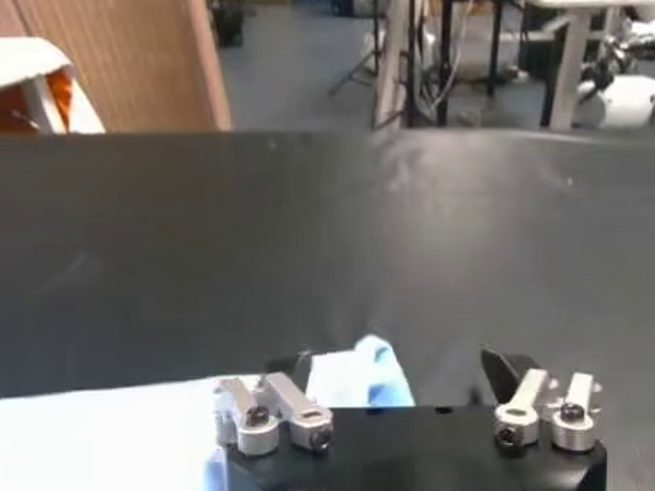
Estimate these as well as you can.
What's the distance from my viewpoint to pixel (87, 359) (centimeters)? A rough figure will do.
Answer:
27 cm
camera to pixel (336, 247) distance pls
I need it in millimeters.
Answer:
337 mm
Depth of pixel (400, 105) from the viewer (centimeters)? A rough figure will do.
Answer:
241 cm
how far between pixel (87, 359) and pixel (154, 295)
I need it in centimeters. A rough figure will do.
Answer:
6 cm
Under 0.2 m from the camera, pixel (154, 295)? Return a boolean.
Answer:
false
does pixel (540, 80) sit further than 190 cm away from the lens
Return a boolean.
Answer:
true
